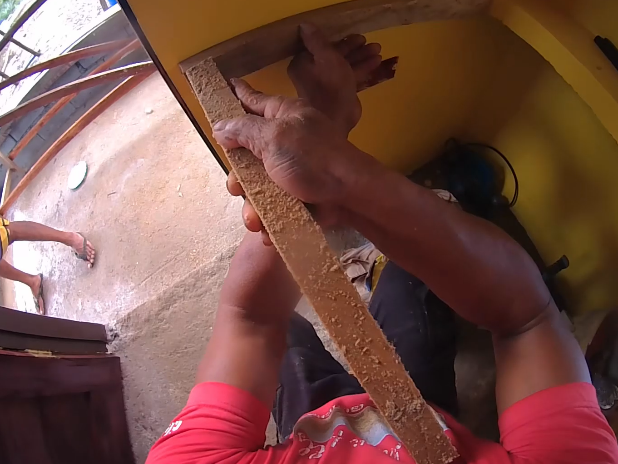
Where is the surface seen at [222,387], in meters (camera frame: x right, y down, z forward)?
(-0.072, 0.129, 0.199)

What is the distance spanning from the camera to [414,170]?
89.0 cm

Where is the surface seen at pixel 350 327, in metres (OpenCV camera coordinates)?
(0.024, 0.055, 0.154)

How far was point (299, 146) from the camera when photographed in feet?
0.495

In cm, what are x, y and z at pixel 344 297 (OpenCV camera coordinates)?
(2.1, 3.8, 15.7)

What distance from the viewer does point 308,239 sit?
6.52 inches

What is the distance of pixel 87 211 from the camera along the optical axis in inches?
43.17

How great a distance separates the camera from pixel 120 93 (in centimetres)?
110.4

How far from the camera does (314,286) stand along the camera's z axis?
0.524 feet

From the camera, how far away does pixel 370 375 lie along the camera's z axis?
147 millimetres

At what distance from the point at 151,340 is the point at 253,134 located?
3.030ft

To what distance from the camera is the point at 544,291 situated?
17.7 cm

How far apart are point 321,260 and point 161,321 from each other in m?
0.889

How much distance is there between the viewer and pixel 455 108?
76.0 centimetres

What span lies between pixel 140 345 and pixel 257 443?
84.9 cm
